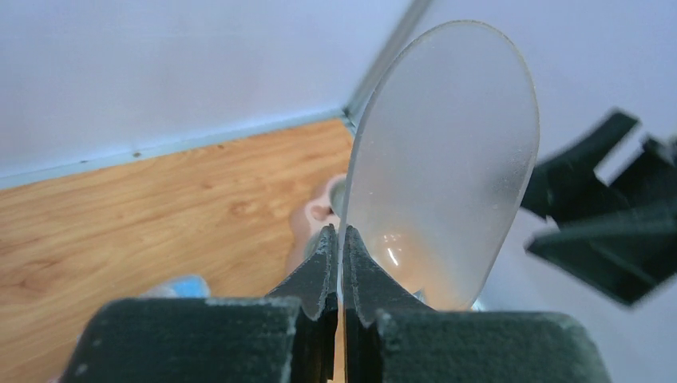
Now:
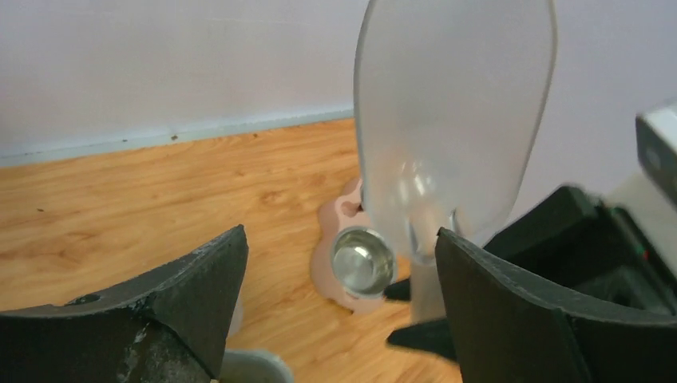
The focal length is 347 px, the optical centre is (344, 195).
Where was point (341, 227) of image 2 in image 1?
[312, 232]
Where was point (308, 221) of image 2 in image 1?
[280, 228]
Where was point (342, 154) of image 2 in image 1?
[310, 159]
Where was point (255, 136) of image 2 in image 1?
[220, 147]
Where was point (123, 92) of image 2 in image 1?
[77, 113]
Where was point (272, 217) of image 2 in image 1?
[243, 227]
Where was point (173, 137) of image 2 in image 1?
[135, 154]
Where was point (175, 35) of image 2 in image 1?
[127, 53]
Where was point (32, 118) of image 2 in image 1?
out of view
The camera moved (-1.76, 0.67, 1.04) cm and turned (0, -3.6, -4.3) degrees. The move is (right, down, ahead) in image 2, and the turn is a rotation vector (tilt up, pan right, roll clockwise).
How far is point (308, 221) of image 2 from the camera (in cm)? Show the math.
Match in image 1: (280, 228)
Lens distortion: small
Without the rotation = (280, 228) rotated by (0, 3.6, 4.3) degrees = (300, 224)
Disparity in x = 300 - 308 = -8 px, too small to triangulate
Depth by eye ≈ 66.2 cm
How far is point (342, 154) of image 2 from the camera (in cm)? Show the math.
Match in image 1: (310, 159)
Lens distortion: small
Without the rotation = (310, 159) rotated by (0, 3.6, 4.3) degrees = (335, 158)
Disparity in x = 335 - 342 = -7 px, too small to triangulate
Depth by eye ≈ 78.6 cm
